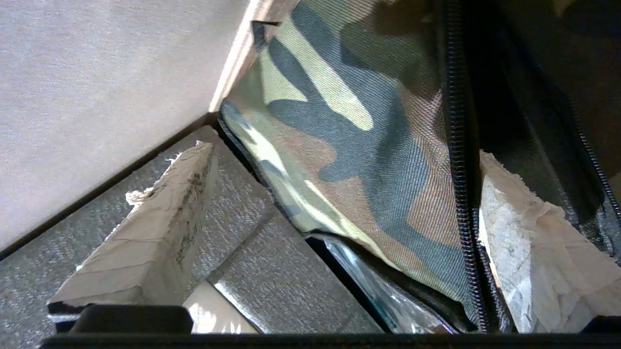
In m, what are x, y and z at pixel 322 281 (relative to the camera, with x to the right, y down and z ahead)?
(0.023, 0.258, 0.760)

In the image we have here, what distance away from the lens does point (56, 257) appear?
0.540m

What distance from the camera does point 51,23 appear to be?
184mm

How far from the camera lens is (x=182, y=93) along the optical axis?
0.450 metres

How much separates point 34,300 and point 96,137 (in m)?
0.367

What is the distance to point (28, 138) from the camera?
0.272 metres

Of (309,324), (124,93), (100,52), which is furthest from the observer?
(309,324)

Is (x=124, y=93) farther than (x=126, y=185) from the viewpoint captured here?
No

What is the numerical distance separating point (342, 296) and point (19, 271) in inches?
25.23

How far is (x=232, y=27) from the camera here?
36.9 cm

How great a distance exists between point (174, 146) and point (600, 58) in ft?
2.145

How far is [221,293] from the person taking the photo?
0.653 metres

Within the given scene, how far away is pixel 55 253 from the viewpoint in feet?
1.772

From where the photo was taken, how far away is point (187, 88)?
0.450m

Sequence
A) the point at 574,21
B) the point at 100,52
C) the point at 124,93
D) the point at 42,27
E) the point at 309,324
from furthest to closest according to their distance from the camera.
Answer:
the point at 309,324 → the point at 124,93 → the point at 100,52 → the point at 42,27 → the point at 574,21

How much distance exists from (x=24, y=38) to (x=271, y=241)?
1.932ft

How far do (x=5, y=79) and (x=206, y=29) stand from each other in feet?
0.604

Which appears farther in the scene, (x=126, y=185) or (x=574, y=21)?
(x=126, y=185)

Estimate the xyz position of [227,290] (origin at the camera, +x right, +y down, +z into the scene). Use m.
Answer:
(-0.180, 0.242, 0.658)

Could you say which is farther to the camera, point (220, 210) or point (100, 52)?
point (220, 210)

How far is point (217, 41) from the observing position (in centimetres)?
37.7

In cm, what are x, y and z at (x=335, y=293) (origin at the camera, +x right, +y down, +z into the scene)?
(5.7, 29.0, 77.2)

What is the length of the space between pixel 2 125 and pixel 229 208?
44.5 cm
